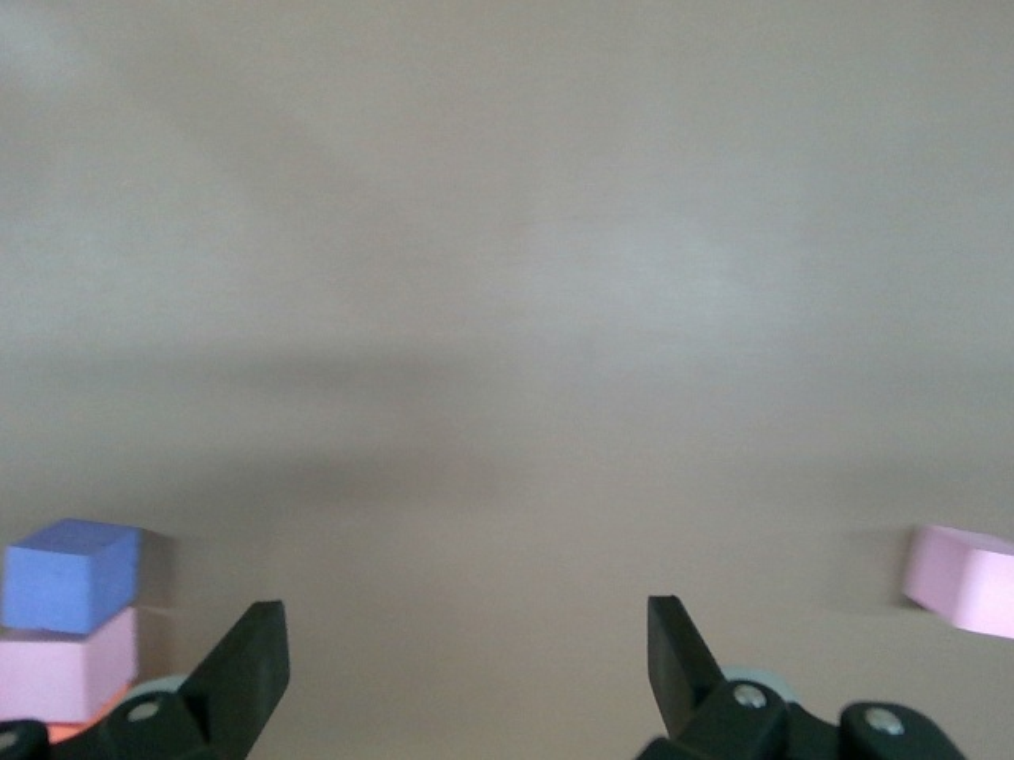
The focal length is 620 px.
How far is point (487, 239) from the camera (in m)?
0.465
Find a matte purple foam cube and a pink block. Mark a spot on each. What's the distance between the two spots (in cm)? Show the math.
Matte purple foam cube: pixel (68, 573), depth ≈ 42.4 cm
Pink block: pixel (959, 577), depth ≈ 45.5 cm
Offset across the image ≈ 64.5 cm
Depth offset = 45.5 - 42.4 = 3.1 cm
Straight-line distance = √(offset across the image² + depth offset²) = √(64.5² + 3.1²) = 64.6 cm
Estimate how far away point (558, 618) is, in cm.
50.1
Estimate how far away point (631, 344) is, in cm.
47.7
